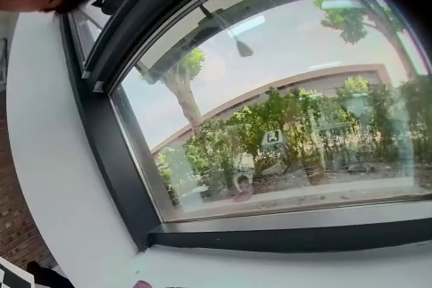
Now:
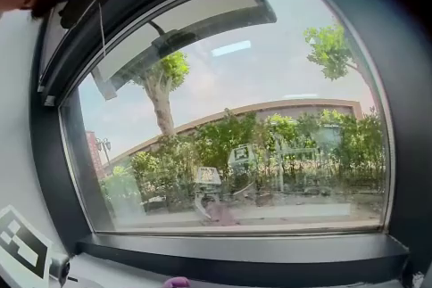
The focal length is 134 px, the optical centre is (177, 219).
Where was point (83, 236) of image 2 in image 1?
[153, 227]
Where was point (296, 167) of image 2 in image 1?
moved
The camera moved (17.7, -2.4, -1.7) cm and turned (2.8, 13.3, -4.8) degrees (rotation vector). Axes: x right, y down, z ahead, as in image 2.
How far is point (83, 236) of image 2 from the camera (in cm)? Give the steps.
Same point in image 1: (153, 227)
Lens distortion: too large to triangulate
Estimated depth ≈ 48.1 cm
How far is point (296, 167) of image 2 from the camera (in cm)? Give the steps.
Same point in image 1: it moved, so can't triangulate
Estimated depth ≈ 17.1 cm
